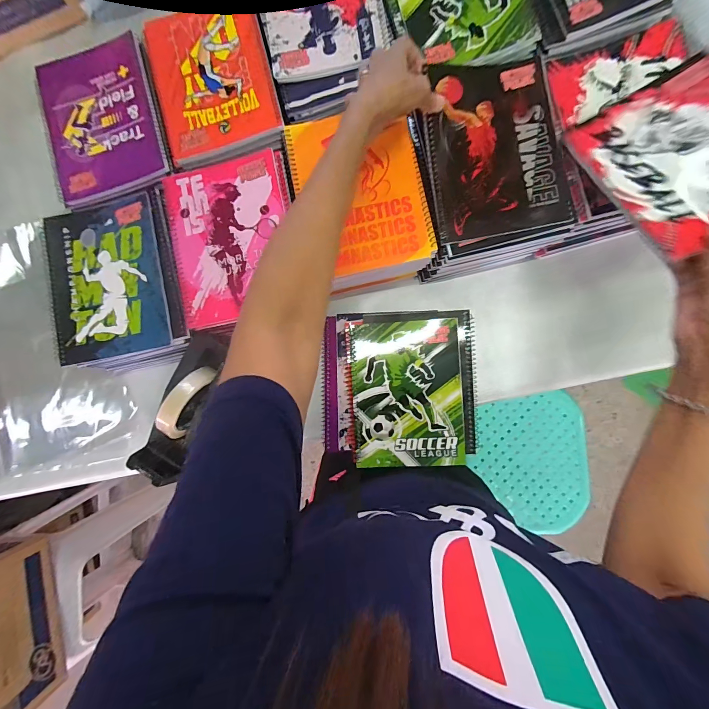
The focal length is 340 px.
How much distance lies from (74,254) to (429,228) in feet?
1.457

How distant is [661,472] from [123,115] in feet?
2.356

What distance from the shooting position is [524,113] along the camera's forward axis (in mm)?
389

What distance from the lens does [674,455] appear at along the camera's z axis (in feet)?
0.975

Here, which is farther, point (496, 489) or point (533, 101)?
point (496, 489)

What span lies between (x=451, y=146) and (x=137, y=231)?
39.6cm

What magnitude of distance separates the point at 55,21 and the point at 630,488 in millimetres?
979

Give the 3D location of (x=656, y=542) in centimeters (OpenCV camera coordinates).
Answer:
(26.2, 16.3, 29.4)

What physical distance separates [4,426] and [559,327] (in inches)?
33.00

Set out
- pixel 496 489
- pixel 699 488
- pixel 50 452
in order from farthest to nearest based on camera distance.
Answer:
pixel 496 489
pixel 50 452
pixel 699 488

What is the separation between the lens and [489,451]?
702 mm

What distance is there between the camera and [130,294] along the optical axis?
42.3 cm

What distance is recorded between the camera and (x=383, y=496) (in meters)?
0.439

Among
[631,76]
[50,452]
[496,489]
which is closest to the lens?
[631,76]

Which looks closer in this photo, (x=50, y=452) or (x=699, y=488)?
(x=699, y=488)

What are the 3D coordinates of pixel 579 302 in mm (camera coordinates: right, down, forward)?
(319, -73, 480)

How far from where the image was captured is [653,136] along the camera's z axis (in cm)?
34.8

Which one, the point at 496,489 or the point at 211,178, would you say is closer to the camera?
the point at 211,178

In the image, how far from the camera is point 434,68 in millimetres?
377

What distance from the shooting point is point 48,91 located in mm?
439

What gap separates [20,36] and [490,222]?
2.505ft

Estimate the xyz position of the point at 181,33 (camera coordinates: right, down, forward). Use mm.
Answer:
(-220, -408, 430)

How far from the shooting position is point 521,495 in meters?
0.698
